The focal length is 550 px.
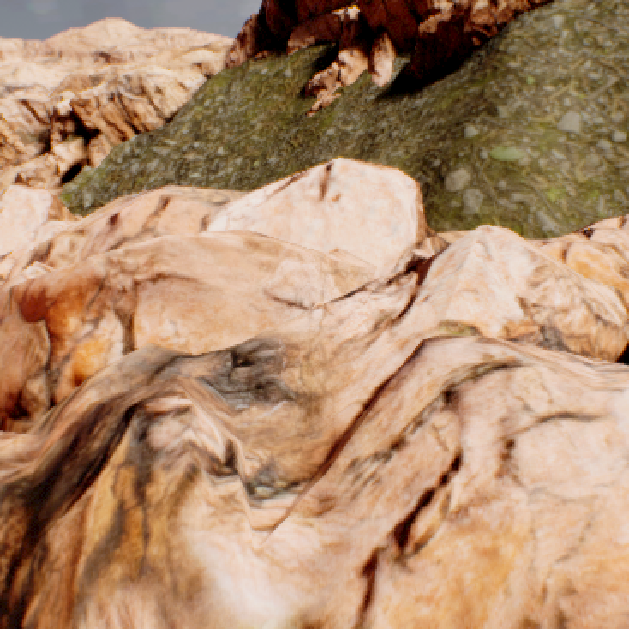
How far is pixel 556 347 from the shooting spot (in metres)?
9.30

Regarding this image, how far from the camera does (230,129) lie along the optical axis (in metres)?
48.2

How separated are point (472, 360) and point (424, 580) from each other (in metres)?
2.85

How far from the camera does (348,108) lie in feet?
131

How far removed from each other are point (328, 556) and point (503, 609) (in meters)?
1.93

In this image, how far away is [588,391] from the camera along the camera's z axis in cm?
642

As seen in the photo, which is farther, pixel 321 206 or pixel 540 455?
pixel 321 206

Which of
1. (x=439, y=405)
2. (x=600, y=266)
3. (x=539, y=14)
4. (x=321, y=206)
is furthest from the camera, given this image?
(x=539, y=14)

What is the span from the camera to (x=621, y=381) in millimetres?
6668

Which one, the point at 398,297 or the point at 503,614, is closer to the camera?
the point at 503,614

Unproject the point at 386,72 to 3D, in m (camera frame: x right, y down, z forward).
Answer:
(5.44, -18.25, 40.56)

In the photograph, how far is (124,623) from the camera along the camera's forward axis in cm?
572

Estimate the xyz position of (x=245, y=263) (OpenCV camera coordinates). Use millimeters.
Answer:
(-1318, -1015, 10570)

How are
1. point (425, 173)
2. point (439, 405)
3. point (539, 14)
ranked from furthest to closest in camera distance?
point (539, 14), point (425, 173), point (439, 405)

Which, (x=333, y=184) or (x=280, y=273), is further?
(x=333, y=184)

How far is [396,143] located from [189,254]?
24.0m

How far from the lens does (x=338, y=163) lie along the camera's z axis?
13.8 m

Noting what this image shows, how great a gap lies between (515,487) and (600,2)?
1384 inches

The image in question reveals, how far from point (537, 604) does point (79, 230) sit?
1387cm

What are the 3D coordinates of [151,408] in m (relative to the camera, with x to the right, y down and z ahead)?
(-2.04, 1.17, 6.95)

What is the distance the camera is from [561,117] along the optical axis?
2660 centimetres

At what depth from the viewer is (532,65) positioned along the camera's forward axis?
29.4 metres

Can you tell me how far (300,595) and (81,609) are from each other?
231 cm
